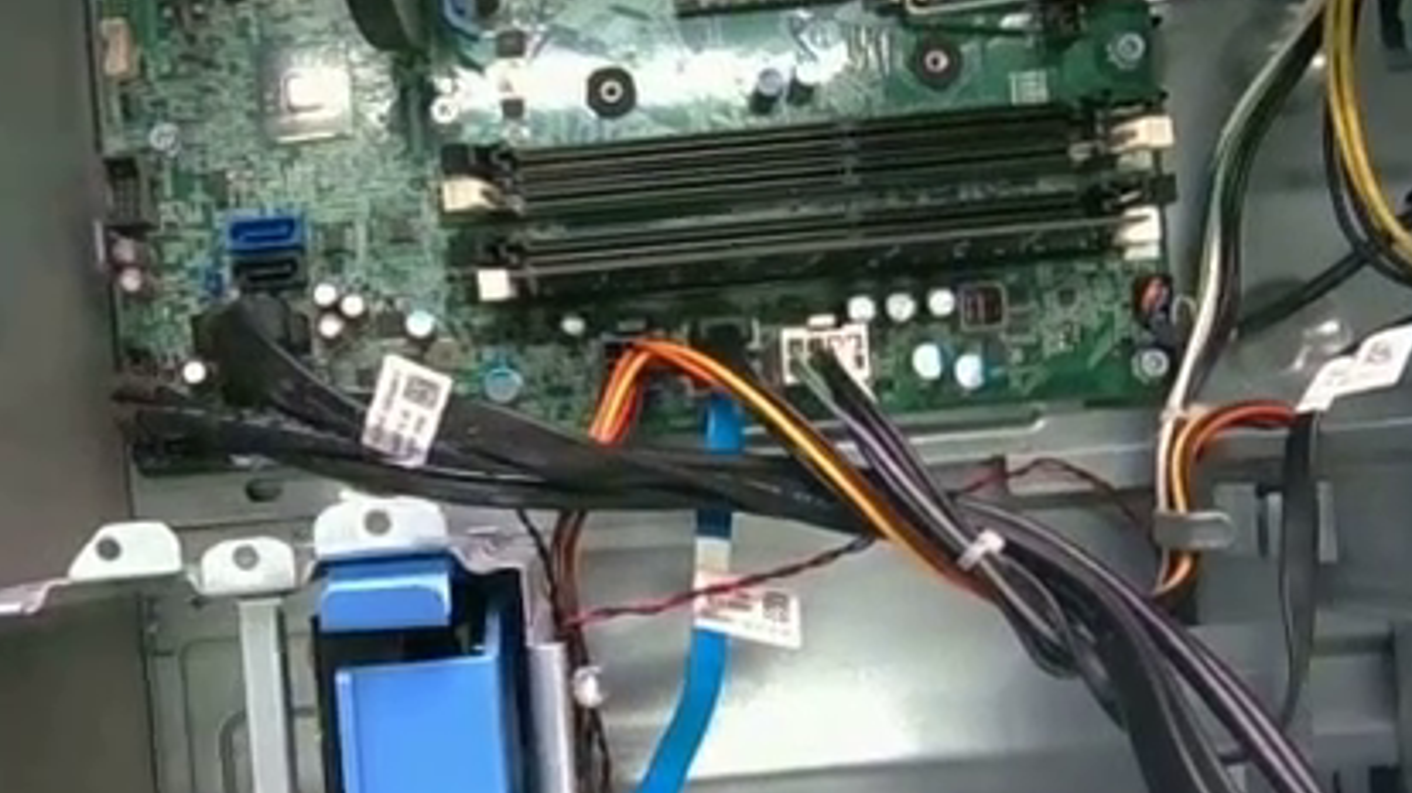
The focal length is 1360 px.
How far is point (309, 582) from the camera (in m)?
0.182
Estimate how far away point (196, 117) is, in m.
0.318
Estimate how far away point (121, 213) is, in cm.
31.3
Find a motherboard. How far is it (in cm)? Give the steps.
Position in the image: (517, 56)
Edges: (94, 58), (1153, 58)
Apparent size = 1153 - 94 = 1059 px
Real size: about 24.5 cm
Depth = focal length * real size / apparent size = 1360 * 24.5 / 1059 = 31.5 cm
